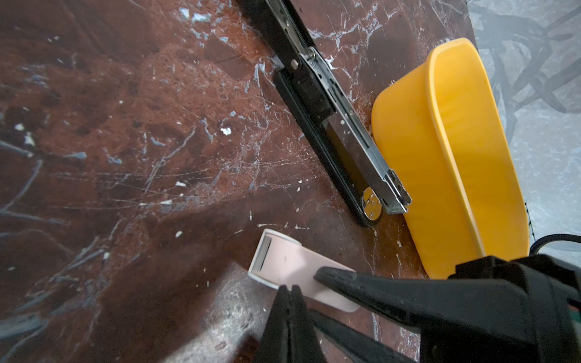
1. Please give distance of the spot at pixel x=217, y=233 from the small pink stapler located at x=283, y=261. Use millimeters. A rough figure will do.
~44 millimetres
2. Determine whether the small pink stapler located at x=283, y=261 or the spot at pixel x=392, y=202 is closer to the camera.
The small pink stapler located at x=283, y=261, I think.
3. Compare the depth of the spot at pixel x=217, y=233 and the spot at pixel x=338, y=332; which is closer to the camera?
The spot at pixel x=338, y=332 is nearer.
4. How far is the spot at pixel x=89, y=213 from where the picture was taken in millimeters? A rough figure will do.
I'd estimate 95 millimetres.
